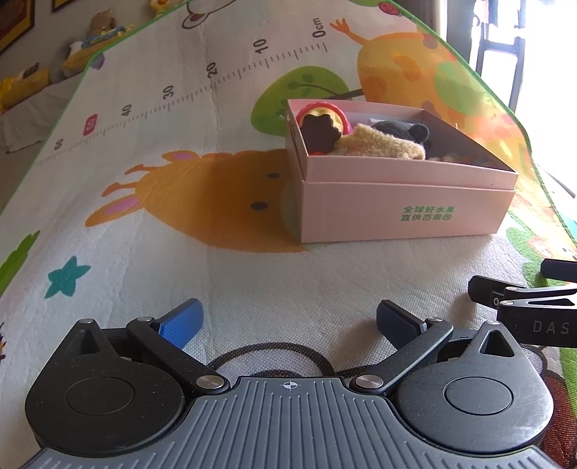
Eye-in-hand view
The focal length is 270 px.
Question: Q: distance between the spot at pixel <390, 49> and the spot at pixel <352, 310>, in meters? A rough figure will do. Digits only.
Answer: 0.43

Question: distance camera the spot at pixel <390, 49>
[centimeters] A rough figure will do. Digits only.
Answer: 35

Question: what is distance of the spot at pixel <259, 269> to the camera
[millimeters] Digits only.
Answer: 184

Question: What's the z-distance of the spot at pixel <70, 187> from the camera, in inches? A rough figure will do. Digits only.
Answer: 14

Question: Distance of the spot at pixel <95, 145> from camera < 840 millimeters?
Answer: yes

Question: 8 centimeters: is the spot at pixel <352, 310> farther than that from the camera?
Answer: yes

